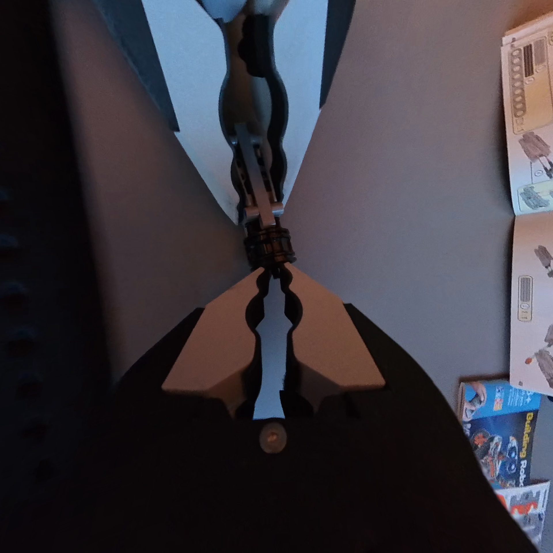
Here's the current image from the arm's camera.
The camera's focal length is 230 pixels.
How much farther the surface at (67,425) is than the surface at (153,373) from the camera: 4.8 cm.
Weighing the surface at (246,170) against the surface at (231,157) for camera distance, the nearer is the surface at (231,157).
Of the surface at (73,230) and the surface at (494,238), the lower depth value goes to the surface at (73,230).
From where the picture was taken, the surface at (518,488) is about 26.1 cm away.
